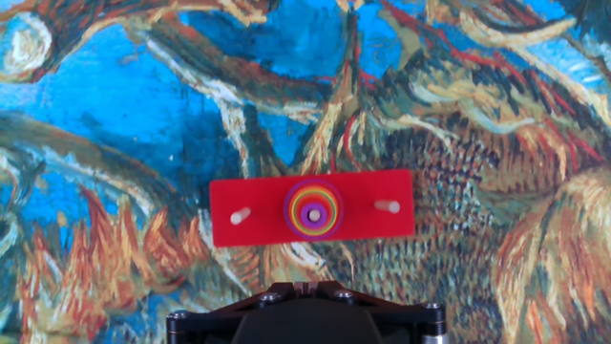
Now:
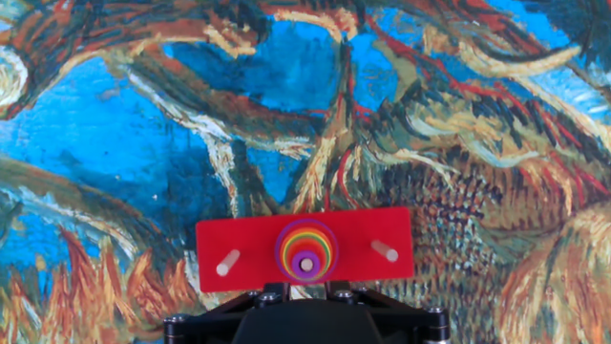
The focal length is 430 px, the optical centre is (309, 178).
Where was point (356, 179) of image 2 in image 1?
[361, 143]
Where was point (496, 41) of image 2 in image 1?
[495, 12]
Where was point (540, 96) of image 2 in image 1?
[537, 65]
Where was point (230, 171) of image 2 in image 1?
[242, 134]
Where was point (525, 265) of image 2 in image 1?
[521, 226]
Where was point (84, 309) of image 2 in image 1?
[102, 263]
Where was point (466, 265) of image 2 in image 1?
[464, 225]
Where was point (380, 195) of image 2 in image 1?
[383, 159]
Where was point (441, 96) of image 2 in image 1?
[442, 65]
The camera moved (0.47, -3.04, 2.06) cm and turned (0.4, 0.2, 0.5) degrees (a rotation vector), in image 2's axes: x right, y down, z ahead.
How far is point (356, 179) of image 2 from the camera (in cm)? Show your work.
Same point in image 1: (361, 143)
Lens distortion: small
Corrected for the turn = (361, 143) rotated by (-0.4, -0.2, -0.5) degrees = (359, 146)
Shift in y = 146 - 179 = -33 px
Pixels from centre = 146 - 178 = -32 px
Depth = (focal length · move down - pixels from centre · move ahead) / shift = (430 · (-3.04) - (-32) · 2.06) / (-33) = (-1307.2 - (-65.92)) / (-33) = -1241.28 / (-33) = 37.6 cm
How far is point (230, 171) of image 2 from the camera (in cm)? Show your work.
Same point in image 1: (242, 134)
Lens distortion: small
Corrected for the turn = (242, 134) rotated by (-0.4, -0.2, -0.5) degrees = (240, 138)
Shift in y = 138 - 171 = -33 px
Pixels from centre = 138 - 178 = -40 px
Depth = (focal length · move down - pixels from centre · move ahead) / shift = (430 · (-3.04) - (-40) · 2.06) / (-33) = (-1307.2 - (-82.4)) / (-33) = -1224.8 / (-33) = 37.1 cm
